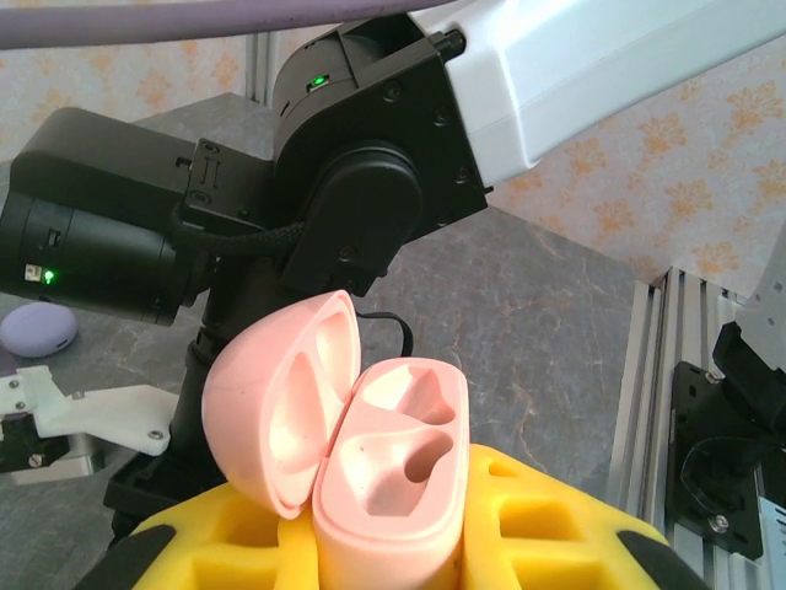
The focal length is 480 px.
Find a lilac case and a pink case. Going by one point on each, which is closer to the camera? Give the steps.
Lilac case: at (37, 330), depth ≈ 36.5 cm
Pink case: at (375, 455), depth ≈ 7.3 cm
Depths: 7.3 < 36.5
Closer: pink case
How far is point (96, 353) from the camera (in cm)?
38.2
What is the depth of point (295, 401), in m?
0.072
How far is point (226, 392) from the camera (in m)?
0.062
